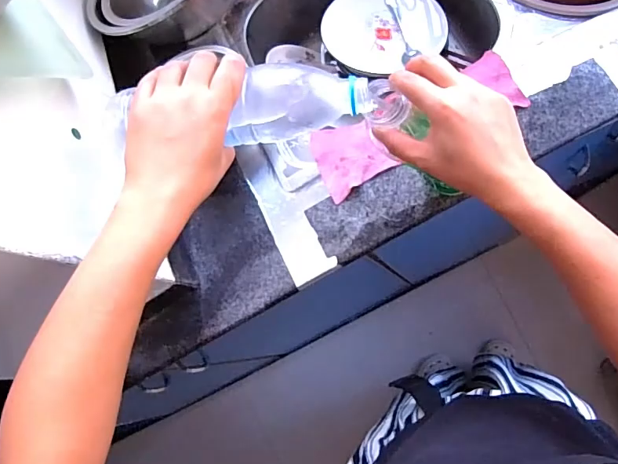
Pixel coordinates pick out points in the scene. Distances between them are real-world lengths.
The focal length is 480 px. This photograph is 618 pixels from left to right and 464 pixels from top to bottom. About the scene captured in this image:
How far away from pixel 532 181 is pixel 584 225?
4.8cm

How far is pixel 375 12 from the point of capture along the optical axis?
73.6 cm

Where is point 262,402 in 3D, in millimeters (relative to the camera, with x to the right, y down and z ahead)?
(-122, 422, 1150)

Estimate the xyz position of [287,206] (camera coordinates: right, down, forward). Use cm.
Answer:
(-2.7, -3.2, 61.1)

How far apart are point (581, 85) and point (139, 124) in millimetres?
515

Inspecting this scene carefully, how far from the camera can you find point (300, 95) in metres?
0.353

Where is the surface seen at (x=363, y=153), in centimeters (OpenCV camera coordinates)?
(6.6, -9.6, 58.7)

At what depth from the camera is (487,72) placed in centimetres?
55.6

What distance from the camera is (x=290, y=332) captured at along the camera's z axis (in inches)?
50.08

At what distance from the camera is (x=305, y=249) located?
1.943 feet

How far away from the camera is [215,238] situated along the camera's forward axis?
63.1 cm

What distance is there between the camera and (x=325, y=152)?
0.600m

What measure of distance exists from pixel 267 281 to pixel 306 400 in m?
0.641

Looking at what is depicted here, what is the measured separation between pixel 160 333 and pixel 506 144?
50.3 cm

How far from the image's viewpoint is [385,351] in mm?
1234

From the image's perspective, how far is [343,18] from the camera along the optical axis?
2.388 ft
